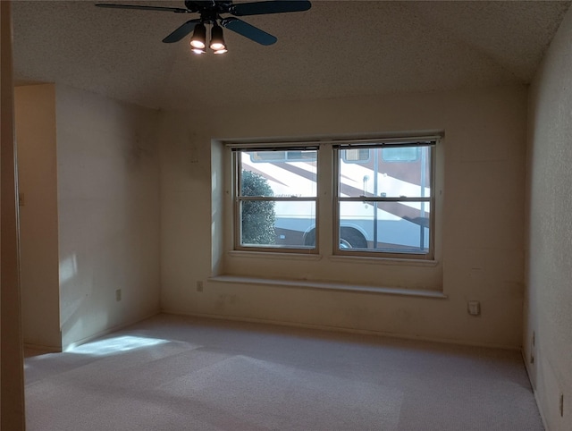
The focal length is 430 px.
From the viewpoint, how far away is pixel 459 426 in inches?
99.0

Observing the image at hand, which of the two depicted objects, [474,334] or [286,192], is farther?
[286,192]

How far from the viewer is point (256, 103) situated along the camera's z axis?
457cm

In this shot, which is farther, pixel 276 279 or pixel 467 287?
pixel 276 279

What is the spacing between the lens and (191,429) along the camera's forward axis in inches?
96.7

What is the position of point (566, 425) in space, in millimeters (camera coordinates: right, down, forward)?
(1307, 978, 1984)

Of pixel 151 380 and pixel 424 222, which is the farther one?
pixel 424 222

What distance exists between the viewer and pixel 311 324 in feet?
14.6

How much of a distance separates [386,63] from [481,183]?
4.51 ft

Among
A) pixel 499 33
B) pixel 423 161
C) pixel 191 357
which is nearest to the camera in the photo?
pixel 499 33

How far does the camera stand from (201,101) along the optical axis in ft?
15.3

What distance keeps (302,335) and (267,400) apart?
139 centimetres

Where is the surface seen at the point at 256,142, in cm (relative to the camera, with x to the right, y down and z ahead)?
(-34, -83, 486)

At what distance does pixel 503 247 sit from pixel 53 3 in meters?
4.04

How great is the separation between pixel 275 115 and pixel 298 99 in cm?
30

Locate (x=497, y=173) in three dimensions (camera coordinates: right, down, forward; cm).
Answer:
(188, -37, 379)

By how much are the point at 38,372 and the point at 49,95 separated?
231 centimetres

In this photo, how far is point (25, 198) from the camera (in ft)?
12.5

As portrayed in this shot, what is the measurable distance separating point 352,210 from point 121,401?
2864mm

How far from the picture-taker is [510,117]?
3742 mm

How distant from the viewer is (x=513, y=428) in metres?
2.49

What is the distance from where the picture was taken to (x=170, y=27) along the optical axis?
11.3ft

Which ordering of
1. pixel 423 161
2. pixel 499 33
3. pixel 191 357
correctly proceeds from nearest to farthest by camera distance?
pixel 499 33
pixel 191 357
pixel 423 161
